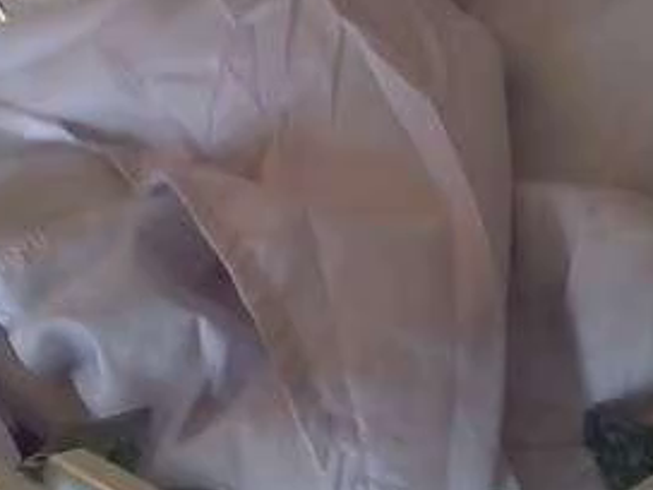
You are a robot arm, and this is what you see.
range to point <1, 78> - 36 centimetres.
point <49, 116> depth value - 36 centimetres.
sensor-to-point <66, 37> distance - 35 centimetres.
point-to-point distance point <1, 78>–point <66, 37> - 3 centimetres.
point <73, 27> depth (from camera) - 35 centimetres.
